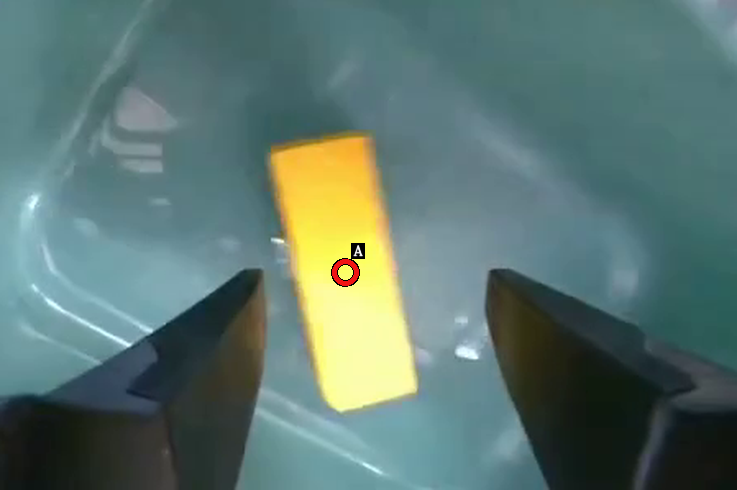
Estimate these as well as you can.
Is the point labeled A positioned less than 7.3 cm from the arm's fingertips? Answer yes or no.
Yes.
